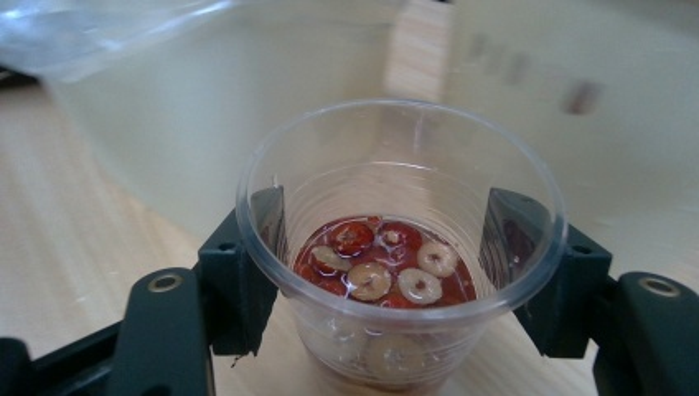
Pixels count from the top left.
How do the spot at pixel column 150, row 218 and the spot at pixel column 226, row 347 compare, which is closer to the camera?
spot at pixel column 226, row 347
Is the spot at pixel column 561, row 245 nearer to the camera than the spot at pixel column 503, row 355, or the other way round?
spot at pixel column 561, row 245
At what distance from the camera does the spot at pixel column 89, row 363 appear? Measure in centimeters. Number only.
6.3
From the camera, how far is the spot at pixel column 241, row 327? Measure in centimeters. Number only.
7.8
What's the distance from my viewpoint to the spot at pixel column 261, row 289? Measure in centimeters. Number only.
8.2
